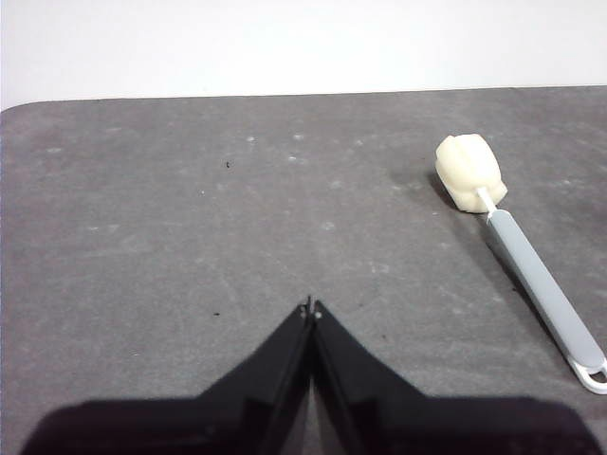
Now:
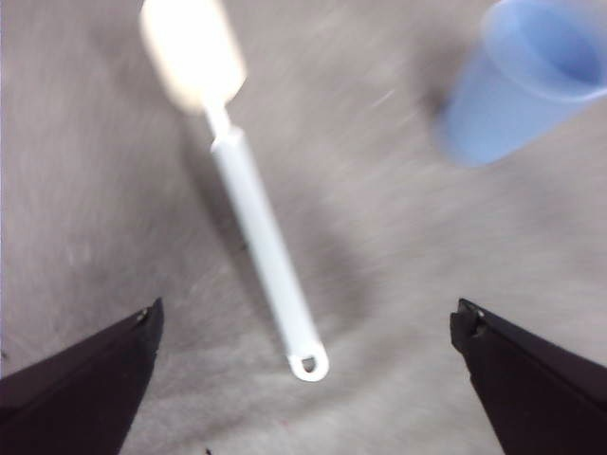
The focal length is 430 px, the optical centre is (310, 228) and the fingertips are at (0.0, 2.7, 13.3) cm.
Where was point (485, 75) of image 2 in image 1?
out of view
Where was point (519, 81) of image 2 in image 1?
out of view
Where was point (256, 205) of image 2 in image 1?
[527, 249]
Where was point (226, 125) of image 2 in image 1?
[494, 208]
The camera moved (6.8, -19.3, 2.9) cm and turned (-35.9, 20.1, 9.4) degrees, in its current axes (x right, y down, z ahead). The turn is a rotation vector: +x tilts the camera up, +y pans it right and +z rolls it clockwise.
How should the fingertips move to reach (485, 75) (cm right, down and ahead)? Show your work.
In image 1: out of view, so can't triangulate
Estimated depth ≈ 26.9 cm
Right of the camera ≈ 10.8 cm
Down from the camera ≈ -9.5 cm
From the fingertips = (right, down, depth) − fingertips = (10.8, -9.5, 26.9) − (0.0, 2.7, 13.3) = (10.8, -12.2, 13.6) cm
Between the fingers? no
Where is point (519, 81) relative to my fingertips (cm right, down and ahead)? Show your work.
In image 1: out of view, so can't triangulate
Estimated depth ≈ 25.1 cm
Right of the camera = (x − centre x) × depth / focal length = (519 − 310) × 25.1 / 430 = 12.2 cm
Down from the camera = (y − centre y) × depth / focal length = (81 − 228) × 25.1 / 430 = -8.6 cm
From the fingertips = (right, down, depth) − fingertips = (12.2, -8.6, 25.1) − (0.0, 2.7, 13.3) = (12.2, -11.3, 11.8) cm
Between the fingers? no
